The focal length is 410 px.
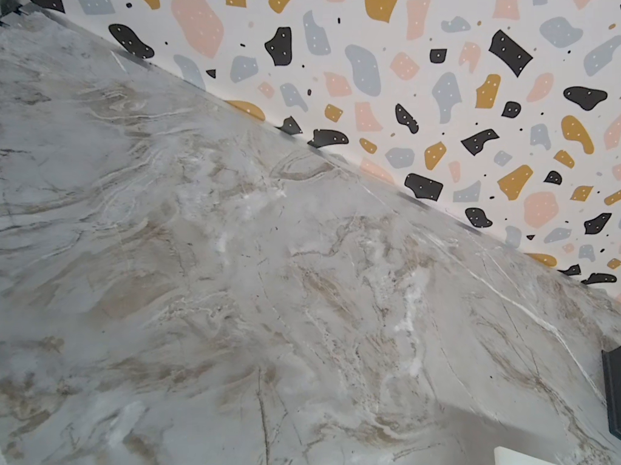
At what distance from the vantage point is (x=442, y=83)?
1.585ft

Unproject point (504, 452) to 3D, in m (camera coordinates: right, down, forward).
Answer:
(0.141, 0.151, 0.269)

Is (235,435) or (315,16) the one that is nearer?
(235,435)

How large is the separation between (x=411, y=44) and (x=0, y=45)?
403mm

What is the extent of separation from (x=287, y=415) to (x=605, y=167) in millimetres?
502

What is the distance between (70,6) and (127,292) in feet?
1.158

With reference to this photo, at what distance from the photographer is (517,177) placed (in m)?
0.539

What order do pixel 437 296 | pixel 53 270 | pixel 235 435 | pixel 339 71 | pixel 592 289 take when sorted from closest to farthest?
pixel 235 435
pixel 53 270
pixel 437 296
pixel 339 71
pixel 592 289

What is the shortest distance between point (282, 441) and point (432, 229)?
0.327 m

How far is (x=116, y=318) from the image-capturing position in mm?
324

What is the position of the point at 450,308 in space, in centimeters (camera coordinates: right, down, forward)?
(16.4, 8.4, 45.0)

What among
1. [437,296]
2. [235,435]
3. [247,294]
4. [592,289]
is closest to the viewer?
[235,435]

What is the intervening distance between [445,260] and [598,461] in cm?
27.3

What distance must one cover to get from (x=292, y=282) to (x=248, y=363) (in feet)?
0.291

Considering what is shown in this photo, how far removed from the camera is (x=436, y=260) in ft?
1.615

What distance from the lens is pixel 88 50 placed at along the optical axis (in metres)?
0.491

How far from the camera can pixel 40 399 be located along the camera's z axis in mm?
278

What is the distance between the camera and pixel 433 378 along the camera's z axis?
0.384 metres

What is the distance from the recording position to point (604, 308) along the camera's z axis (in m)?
0.568

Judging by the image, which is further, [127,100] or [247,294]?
[127,100]

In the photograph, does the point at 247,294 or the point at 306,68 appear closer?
the point at 247,294

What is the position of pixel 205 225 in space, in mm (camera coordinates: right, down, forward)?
(-94, -4, 404)

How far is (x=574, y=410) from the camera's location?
42.0 centimetres
